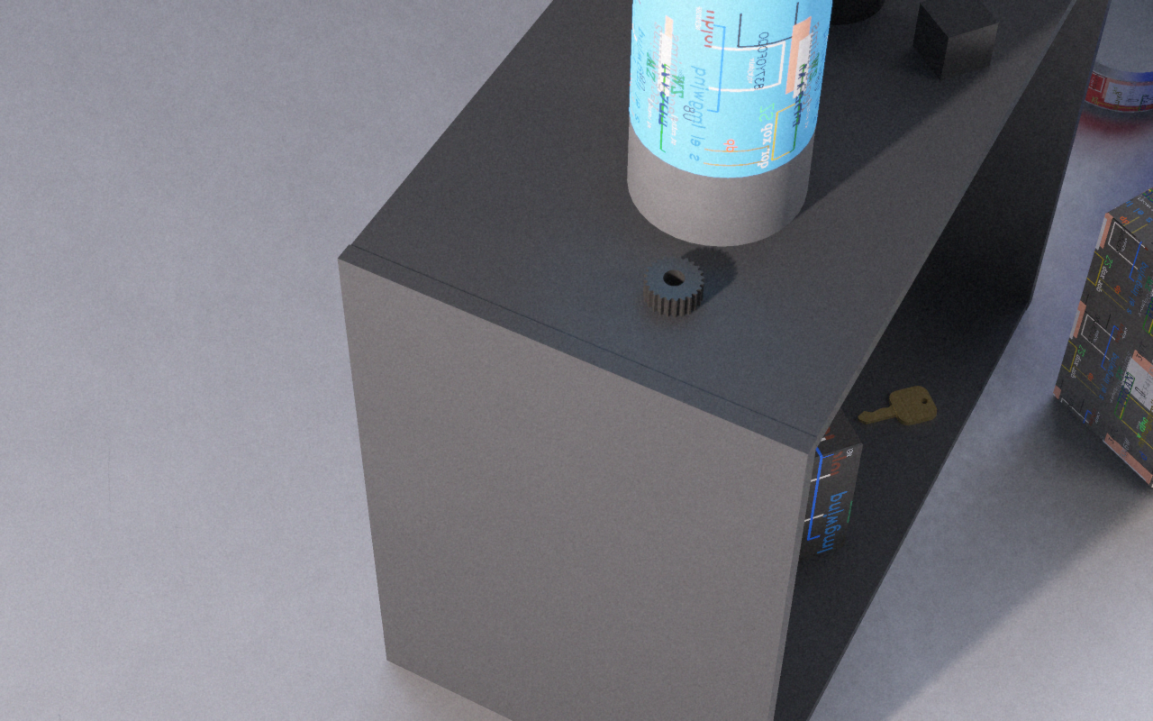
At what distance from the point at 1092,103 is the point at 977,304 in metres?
0.202

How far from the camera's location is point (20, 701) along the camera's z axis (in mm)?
1065

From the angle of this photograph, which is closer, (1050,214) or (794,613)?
(794,613)

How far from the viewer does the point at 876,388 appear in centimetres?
118.8

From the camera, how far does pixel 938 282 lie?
1.241 meters

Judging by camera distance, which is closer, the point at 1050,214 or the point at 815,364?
the point at 815,364

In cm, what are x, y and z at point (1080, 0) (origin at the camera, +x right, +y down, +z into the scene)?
(25.8, -18.4, 106.2)

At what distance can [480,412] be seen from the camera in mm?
871

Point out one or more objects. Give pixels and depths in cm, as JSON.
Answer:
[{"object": "key", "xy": [904, 407], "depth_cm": 117.5}]

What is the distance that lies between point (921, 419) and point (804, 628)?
0.156 meters

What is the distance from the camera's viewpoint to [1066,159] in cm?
114.4

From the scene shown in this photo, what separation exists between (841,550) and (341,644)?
272mm

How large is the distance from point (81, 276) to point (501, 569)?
0.423m

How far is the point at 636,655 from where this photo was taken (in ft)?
3.118

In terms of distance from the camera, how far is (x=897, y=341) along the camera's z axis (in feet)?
3.973

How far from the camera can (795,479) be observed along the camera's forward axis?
0.795 meters

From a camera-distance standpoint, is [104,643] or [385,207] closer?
[385,207]

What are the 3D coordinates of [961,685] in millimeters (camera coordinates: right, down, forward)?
(200, 168, 1074)
